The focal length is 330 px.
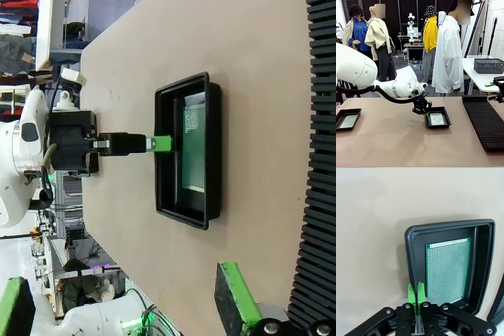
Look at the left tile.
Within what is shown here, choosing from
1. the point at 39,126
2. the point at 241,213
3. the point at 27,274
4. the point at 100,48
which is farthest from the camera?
the point at 27,274

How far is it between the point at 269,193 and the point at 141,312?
2.578 feet

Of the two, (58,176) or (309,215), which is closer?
(309,215)

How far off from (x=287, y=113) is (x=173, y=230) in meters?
0.288

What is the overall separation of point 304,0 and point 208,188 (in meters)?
0.244

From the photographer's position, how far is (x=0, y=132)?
0.443 metres

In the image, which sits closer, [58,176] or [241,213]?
[241,213]

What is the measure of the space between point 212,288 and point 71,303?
112.05 inches

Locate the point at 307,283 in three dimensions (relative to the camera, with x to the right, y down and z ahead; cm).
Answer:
(12.7, 10.1, 26.7)

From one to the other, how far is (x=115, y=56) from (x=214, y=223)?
48.2 centimetres

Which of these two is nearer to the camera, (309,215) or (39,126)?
(309,215)

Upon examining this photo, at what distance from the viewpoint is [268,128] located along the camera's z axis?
0.341 meters

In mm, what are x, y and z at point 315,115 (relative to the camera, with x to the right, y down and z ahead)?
(125, -45, 261)

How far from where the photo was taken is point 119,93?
72.2 centimetres

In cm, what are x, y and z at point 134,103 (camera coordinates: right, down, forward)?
(-6.7, -12.9, 65.7)

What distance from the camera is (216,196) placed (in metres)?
0.414

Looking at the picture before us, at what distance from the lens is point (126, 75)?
68.1 centimetres

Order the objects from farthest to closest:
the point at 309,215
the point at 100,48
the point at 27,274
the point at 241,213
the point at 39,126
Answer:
the point at 27,274
the point at 100,48
the point at 39,126
the point at 241,213
the point at 309,215

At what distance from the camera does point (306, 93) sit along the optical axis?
0.290 m

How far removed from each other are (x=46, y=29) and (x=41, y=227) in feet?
5.522

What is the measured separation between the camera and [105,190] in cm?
84.6

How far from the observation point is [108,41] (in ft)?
2.548

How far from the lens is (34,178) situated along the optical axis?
1.597 feet
